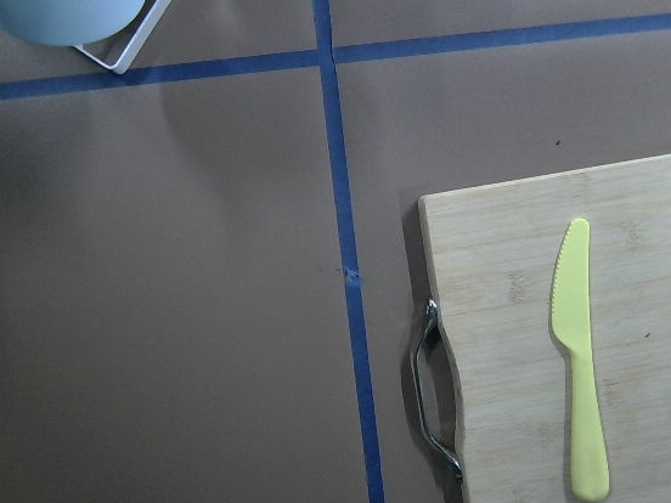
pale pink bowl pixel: No pale pink bowl visible
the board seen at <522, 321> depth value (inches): 13.5
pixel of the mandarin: Not in the image
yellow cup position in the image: Yellow cup not found
